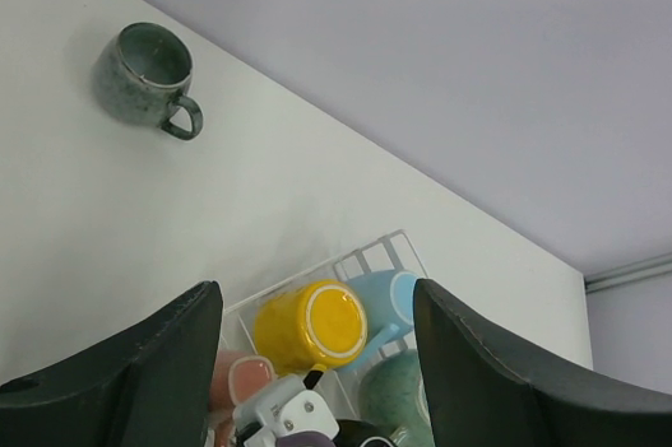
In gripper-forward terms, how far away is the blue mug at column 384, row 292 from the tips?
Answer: 0.193 metres
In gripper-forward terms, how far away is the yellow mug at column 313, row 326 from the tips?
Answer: 0.142 metres
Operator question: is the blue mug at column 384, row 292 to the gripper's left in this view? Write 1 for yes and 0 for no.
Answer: 0
